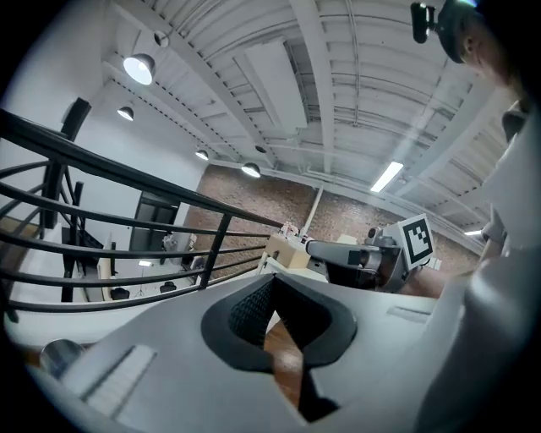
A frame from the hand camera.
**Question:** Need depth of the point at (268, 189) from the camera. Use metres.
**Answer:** about 4.468 metres

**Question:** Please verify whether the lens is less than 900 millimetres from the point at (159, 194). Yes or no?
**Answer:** yes

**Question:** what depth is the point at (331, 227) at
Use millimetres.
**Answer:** about 3449 millimetres

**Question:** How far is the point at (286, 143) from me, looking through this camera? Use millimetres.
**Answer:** about 3212 millimetres

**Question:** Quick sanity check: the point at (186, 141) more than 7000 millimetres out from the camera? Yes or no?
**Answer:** no

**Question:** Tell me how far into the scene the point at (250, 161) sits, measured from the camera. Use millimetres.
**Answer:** about 5192 millimetres

